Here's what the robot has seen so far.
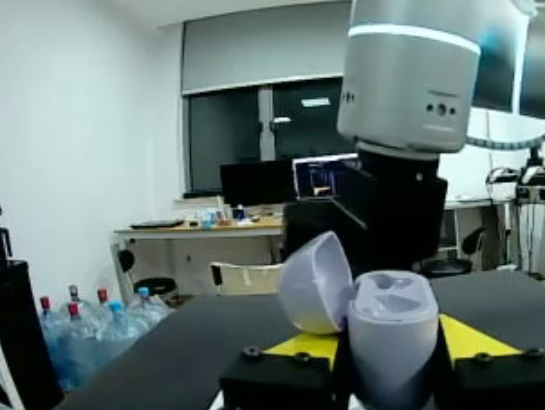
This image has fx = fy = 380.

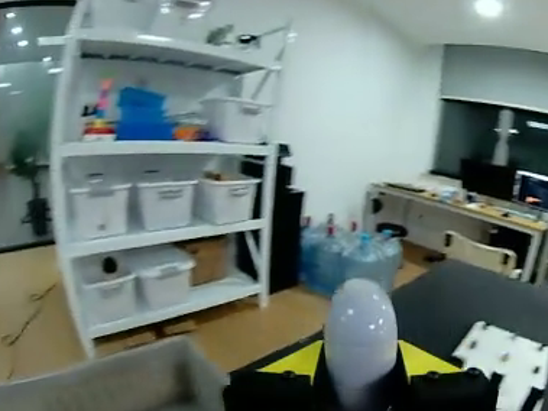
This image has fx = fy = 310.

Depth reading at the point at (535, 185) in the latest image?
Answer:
The camera is 1.94 meters from the point at (535, 185) in the latest image.
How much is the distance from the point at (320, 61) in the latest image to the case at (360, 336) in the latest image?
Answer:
It comes to 2.45 meters.
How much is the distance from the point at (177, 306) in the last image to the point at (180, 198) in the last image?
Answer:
0.57 meters
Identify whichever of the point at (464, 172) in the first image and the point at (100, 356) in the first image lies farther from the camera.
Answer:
The point at (464, 172) in the first image is farther.
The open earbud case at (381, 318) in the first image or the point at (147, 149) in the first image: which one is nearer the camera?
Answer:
The nearer one is the open earbud case at (381, 318) in the first image.
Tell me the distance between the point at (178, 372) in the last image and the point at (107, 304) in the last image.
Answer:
About 1.27 meters, straight-line.
